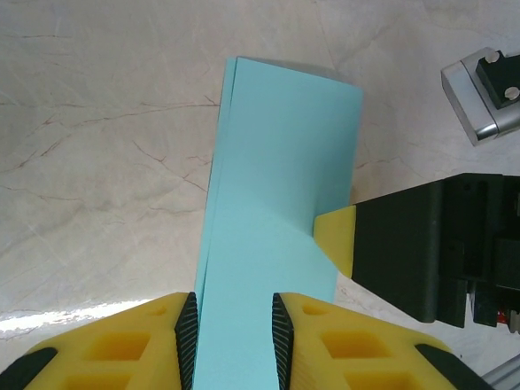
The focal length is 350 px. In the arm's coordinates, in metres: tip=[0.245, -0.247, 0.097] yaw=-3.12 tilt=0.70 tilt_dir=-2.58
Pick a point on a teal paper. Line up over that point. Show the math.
Teal paper: pixel (284, 157)
Spot straight below the gripper: (129, 240)
Gap right in the picture ≈ 0.091 m
Gap up in the picture ≈ 0.034 m
Picture right, in the arm's axes = (cos(yaw), sin(yaw)) = (cos(-3.12), sin(-3.12)) = (-1.000, -0.022)
Picture up, in the arm's axes = (-sin(yaw), cos(yaw)) = (0.022, -1.000)
Move = gap right × picture right + gap up × picture up = 0.091 × (-1.000, -0.022) + 0.034 × (0.022, -1.000) = (-0.090, -0.036) m
Goal = tip + move = (0.245, -0.247) + (-0.090, -0.036) = (0.155, -0.283) m
Length of the move = √((-0.090)² + (-0.036)²) = 0.097 m
Lined up already (within 0.02 m)? 0.097 ≥ 0.02, so no
